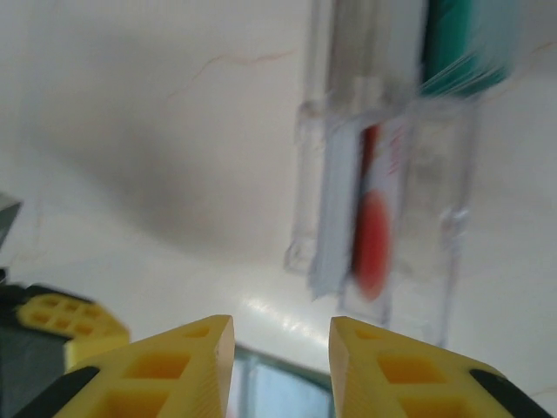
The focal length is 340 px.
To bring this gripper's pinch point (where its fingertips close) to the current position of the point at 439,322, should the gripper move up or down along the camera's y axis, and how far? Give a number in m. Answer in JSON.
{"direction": "down", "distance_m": 0.040}

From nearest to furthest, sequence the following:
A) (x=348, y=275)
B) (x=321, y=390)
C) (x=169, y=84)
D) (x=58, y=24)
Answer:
(x=348, y=275) → (x=321, y=390) → (x=169, y=84) → (x=58, y=24)

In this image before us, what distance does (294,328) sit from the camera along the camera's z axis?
10.51 inches

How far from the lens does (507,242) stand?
20.1 cm

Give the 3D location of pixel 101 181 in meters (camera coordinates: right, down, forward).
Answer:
(-0.180, -0.028, 0.349)

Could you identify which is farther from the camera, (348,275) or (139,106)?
(139,106)

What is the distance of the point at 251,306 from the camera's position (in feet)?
0.925

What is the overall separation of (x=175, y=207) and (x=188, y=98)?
0.096 m

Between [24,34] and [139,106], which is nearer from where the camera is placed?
[139,106]

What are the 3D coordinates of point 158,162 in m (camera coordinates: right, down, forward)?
(-0.108, -0.043, 0.313)

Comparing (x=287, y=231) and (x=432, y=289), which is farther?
(x=287, y=231)

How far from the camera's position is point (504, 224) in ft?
0.660

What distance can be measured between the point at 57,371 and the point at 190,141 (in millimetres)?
190

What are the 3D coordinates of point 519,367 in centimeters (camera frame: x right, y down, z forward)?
(14.6, 9.5, 20.4)

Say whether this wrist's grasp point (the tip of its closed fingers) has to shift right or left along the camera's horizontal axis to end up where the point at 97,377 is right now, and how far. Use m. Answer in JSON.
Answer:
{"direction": "left", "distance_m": 0.034}

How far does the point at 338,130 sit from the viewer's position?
0.166 meters

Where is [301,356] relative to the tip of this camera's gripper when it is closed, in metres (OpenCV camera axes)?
(0.018, 0.082, 0.172)

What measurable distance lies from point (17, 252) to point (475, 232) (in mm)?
502

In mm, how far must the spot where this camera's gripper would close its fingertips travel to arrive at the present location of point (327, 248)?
82

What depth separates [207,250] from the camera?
0.297m

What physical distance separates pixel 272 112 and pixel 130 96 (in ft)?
0.504

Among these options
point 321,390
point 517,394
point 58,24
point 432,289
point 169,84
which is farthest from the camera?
point 58,24

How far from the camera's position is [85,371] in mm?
63

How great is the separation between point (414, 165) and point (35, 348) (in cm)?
24.4

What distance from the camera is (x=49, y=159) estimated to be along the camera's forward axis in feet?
1.260

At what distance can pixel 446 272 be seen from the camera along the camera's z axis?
21.7 centimetres

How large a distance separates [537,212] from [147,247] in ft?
1.007
